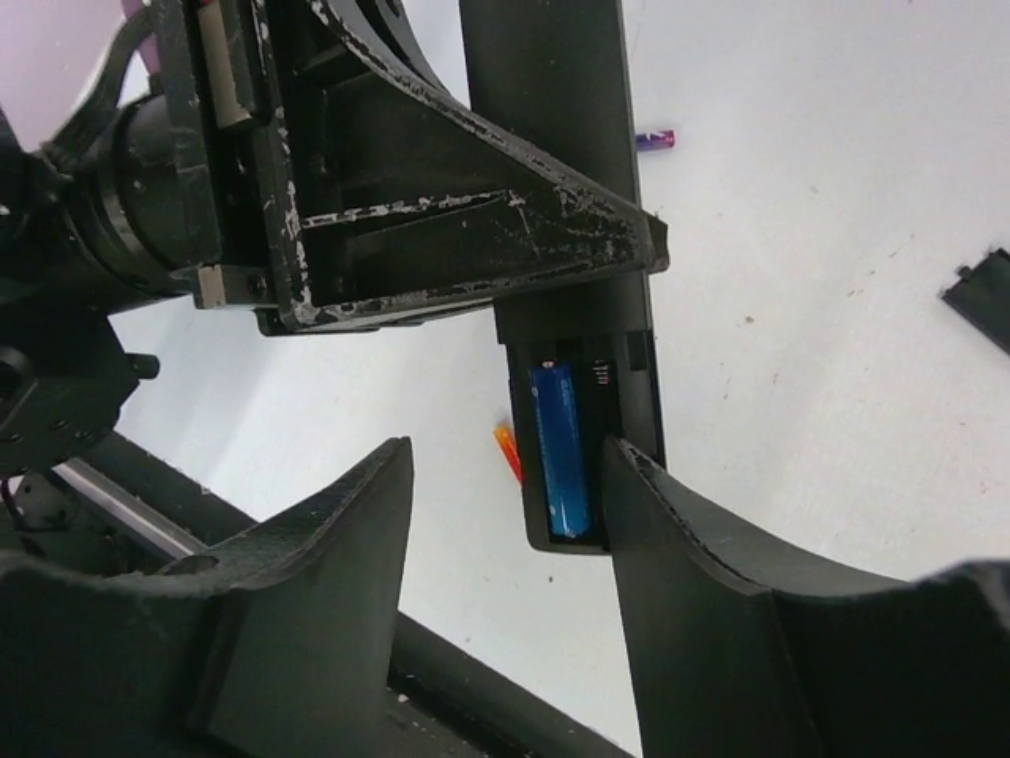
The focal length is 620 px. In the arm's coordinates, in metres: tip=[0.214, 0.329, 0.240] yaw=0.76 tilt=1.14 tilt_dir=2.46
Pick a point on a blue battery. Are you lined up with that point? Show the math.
Blue battery: at (570, 517)
Going straight down, the gripper lands at: (508, 453)
Gap right in the image ≈ 0.015 m
Gap up in the image ≈ -0.015 m
Image right, in the arm's axes = (cos(yaw), sin(yaw)) = (cos(0.76), sin(0.76)) = (0.725, 0.689)
Image up, in the arm's axes = (-sin(yaw), cos(yaw)) = (-0.689, 0.725)
Move = gap right · image right + gap up · image up = 0.015 · (0.725, 0.689) + (-0.015) · (-0.689, 0.725) = (0.021, -0.001) m
Target = tip + move = (0.214, 0.329) + (0.021, -0.001) = (0.235, 0.328) m
Distance to move = √(0.021² + (-0.001)²) = 0.021 m
Lined up (within 0.02 m)? 0.021 ≥ 0.02, so no
